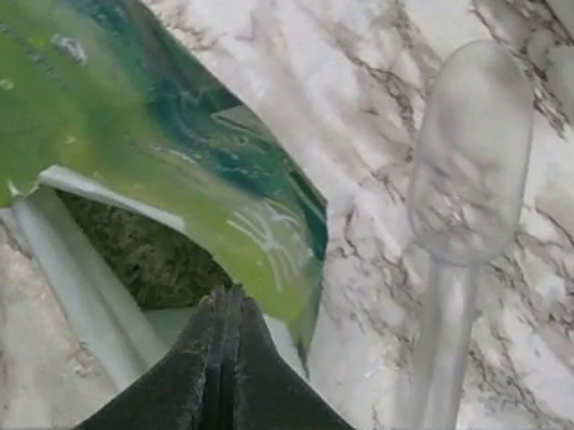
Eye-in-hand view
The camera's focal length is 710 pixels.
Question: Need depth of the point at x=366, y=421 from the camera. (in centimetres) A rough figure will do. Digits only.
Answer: 40

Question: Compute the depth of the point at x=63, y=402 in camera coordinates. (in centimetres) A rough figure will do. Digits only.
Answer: 39

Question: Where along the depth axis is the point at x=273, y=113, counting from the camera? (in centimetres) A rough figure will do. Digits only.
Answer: 42

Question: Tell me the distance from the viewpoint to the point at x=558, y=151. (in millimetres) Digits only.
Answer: 421

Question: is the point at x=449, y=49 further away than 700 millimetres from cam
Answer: No.

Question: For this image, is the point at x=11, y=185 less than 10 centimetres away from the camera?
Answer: No.

